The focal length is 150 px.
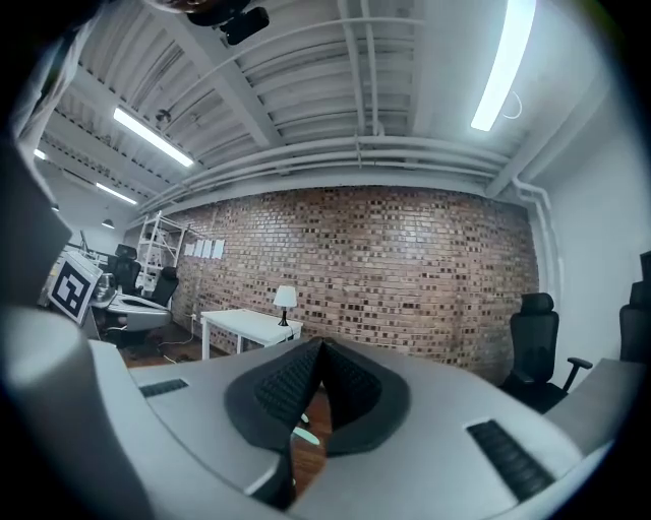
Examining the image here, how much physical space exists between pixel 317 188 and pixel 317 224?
0.48m

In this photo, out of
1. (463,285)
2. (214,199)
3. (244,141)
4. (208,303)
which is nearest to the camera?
(463,285)

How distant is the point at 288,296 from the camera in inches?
49.46

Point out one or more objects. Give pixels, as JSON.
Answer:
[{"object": "dustpan", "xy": [305, 437]}]

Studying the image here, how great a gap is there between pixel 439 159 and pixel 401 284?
130.3cm

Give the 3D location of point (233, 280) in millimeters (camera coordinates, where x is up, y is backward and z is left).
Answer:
(-287, -1744, 1128)

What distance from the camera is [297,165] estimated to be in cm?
162.5

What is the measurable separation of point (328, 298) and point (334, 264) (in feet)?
1.09

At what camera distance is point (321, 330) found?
4.554 ft

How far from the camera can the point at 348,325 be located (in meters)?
1.34

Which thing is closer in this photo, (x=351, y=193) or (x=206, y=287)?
(x=351, y=193)

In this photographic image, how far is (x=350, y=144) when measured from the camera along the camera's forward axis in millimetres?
1238

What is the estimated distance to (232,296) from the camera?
1.70m

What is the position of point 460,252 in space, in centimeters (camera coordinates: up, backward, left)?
(5.5, -121.8, -134.4)

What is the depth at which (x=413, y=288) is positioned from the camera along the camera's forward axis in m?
1.27

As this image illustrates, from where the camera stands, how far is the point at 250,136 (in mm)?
1518

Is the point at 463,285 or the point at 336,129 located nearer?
the point at 463,285

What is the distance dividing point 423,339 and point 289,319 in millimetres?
1306
